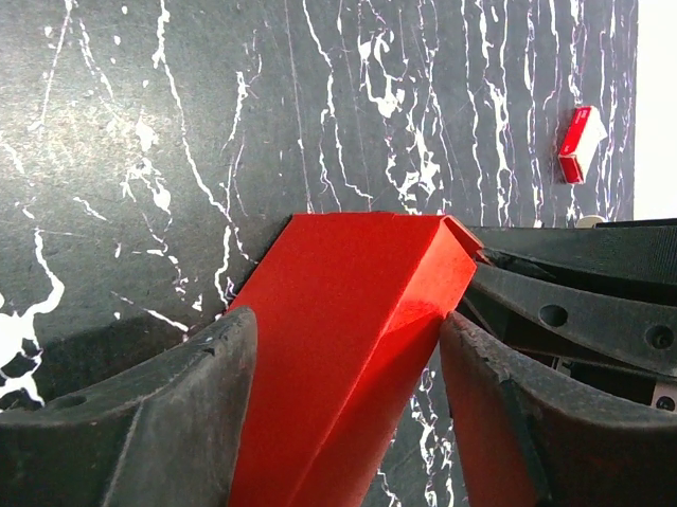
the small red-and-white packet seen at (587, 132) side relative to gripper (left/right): right
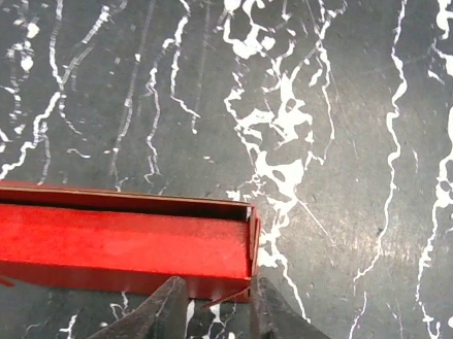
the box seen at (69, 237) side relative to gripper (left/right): left
